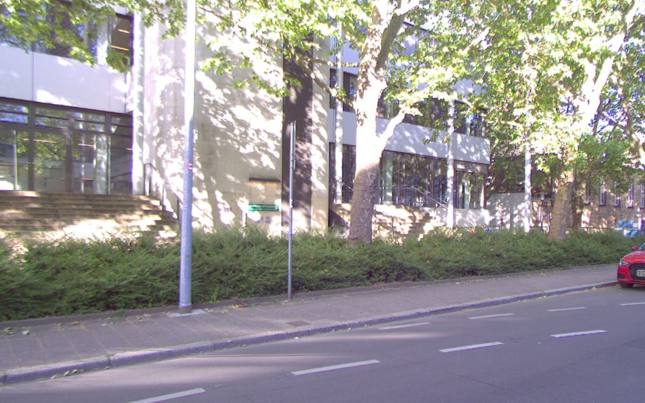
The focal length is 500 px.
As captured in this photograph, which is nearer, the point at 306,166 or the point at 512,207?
the point at 306,166

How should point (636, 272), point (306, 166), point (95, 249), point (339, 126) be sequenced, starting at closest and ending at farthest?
1. point (95, 249)
2. point (636, 272)
3. point (306, 166)
4. point (339, 126)

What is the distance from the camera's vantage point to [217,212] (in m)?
17.3

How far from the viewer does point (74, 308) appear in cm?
757

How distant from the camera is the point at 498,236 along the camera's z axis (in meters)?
15.2

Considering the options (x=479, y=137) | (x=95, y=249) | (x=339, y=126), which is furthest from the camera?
(x=479, y=137)

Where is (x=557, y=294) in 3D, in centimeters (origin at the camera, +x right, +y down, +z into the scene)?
(544, 207, 1113)

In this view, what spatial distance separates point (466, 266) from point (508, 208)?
32800mm

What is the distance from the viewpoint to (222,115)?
17.4 metres

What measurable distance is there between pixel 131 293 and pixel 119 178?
51.1 ft

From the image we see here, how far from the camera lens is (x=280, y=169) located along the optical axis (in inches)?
737

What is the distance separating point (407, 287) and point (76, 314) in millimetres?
6476

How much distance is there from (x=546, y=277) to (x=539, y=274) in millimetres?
699

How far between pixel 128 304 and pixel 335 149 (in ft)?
47.7

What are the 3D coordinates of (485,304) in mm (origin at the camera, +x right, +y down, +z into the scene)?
(3266, 1985, 9714)

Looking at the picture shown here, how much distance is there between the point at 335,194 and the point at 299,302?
1248 cm

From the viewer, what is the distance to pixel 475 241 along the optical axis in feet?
47.4

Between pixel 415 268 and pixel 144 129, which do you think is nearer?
pixel 415 268

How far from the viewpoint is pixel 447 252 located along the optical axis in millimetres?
12849

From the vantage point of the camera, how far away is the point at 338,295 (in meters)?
9.77

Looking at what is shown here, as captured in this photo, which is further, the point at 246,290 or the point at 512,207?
the point at 512,207

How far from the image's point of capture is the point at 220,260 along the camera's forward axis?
9708mm

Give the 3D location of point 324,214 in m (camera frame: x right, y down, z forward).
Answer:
(0.10, 0.49, 19.99)
